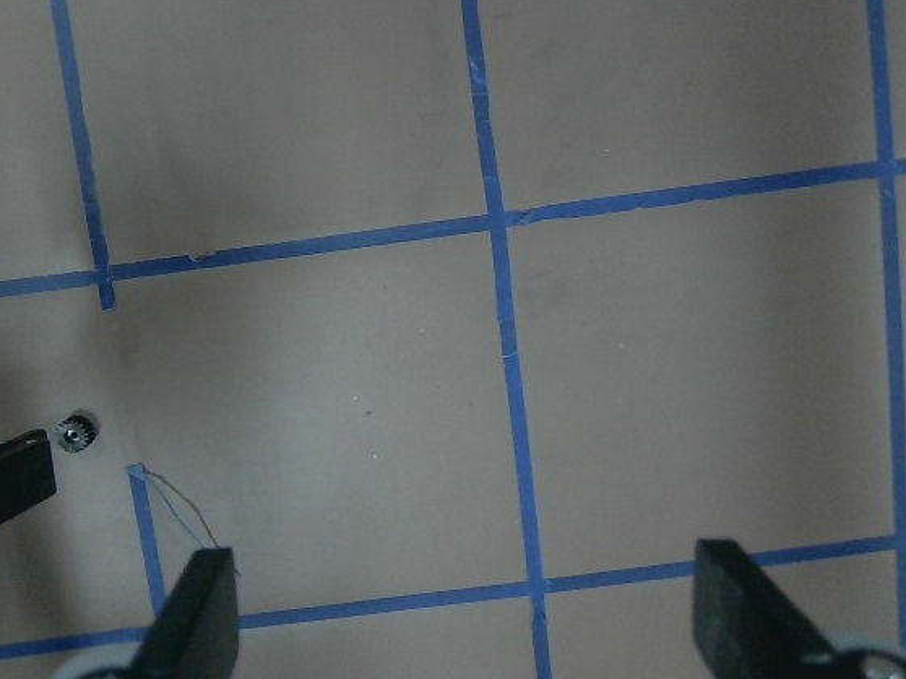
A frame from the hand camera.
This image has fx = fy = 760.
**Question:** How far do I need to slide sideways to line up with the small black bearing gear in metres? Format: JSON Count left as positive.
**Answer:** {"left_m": 0.217}

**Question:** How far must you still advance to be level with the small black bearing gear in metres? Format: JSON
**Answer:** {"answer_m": 0.307}

